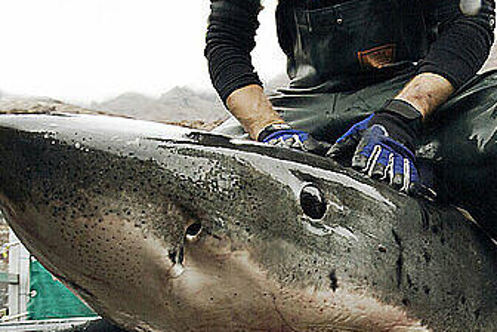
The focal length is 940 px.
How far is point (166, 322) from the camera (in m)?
1.415
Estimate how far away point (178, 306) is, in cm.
138.3
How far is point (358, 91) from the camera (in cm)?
212.6
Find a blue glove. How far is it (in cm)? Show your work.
Location: (385, 147)
Edges: (357, 122), (435, 194)
Apparent size = sqrt((435 - 357)^2 + (194 - 122)^2) = 106 px
Physical size ≈ 19.5 cm
Distance = focal length * physical size / apparent size = 940 * 19.5 / 106 = 172.9 cm
